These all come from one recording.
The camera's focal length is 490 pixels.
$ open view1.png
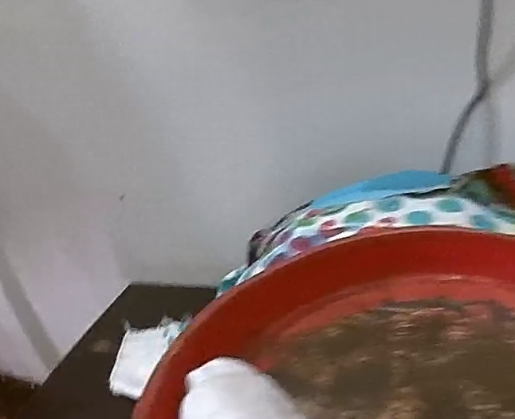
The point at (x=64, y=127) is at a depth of 69.8cm.
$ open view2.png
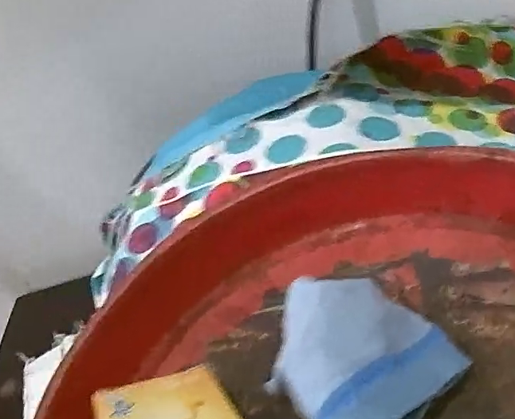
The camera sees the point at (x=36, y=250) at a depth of 57.1cm.
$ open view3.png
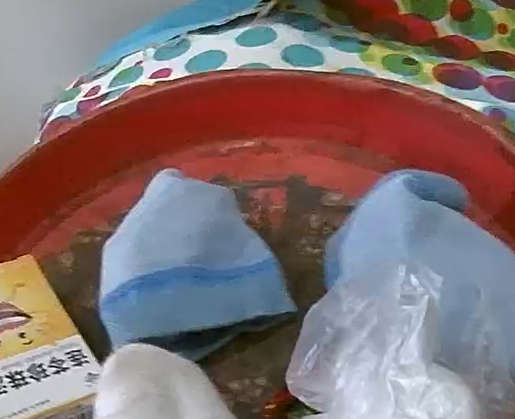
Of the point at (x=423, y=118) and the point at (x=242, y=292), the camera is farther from the point at (x=423, y=118).
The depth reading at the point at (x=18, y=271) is 18.3cm.
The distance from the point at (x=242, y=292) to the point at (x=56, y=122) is 20.0cm.
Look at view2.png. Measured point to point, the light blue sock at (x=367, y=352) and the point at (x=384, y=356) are 0.7cm apart.
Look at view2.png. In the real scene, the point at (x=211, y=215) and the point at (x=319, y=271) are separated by 6.1cm, point to point.
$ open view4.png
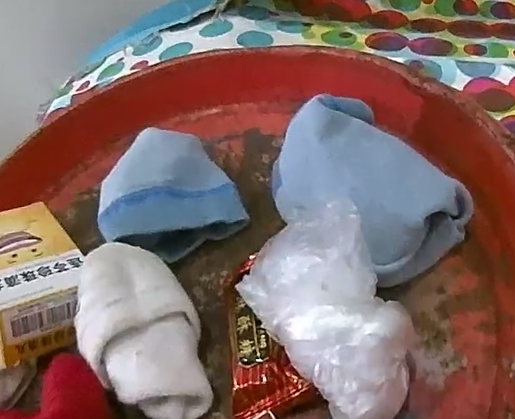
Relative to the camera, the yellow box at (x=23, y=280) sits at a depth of 19.2cm.
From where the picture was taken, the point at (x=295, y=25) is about 34.8cm away.
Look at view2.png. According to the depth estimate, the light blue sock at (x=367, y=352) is 16.0cm from the camera.
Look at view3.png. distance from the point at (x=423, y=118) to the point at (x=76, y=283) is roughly 16.8cm
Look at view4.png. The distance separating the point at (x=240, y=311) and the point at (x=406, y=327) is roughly 6.8cm.
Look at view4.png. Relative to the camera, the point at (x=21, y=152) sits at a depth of 28.7cm.
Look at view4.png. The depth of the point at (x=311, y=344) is 14.2cm.
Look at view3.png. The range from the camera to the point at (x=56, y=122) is 29.4cm.
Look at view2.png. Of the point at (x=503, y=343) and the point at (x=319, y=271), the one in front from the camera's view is the point at (x=503, y=343).
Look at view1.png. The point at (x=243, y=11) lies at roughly 50.4cm from the camera.
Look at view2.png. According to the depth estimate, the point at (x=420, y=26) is 33.1cm from the camera.
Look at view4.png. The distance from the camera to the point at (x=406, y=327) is 13.8cm.
